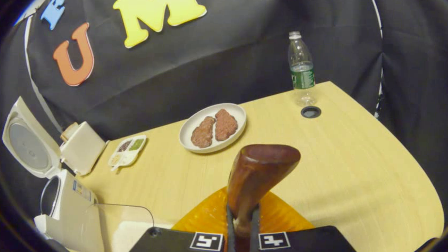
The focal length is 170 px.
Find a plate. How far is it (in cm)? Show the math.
Location: (235, 110)
Edges: (181, 144), (245, 112)
Span in pixels = sqrt((245 - 181)^2 + (144 - 112)^2) = 72 px
True span ≈ 19.8 cm
Distance = focal length * true span / span in pixels = 170 * 19.8 / 72 = 46.8 cm
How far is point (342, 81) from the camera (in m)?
0.627
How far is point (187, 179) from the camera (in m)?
0.339
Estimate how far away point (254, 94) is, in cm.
65.5
